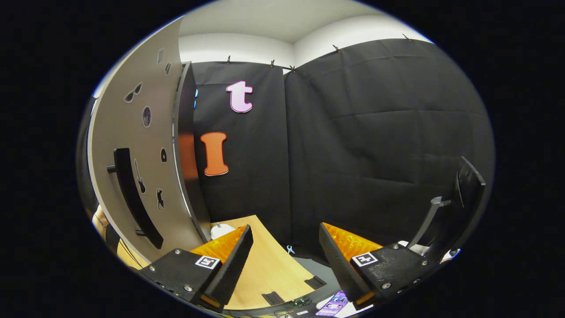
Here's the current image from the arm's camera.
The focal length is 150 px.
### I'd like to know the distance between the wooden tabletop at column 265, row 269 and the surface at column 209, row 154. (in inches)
13 in

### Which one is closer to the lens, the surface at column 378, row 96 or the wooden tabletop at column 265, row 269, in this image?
the wooden tabletop at column 265, row 269

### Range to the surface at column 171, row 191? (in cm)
12 cm

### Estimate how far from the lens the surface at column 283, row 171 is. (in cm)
45 cm

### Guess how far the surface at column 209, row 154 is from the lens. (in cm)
34 cm

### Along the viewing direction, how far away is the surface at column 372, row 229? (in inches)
10 in

